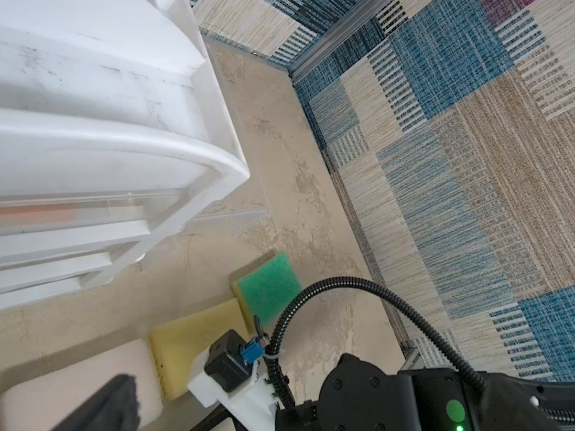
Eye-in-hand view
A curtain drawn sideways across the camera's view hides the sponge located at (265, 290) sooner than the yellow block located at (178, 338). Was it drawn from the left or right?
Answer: right
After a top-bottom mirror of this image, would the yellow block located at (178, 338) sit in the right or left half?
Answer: left
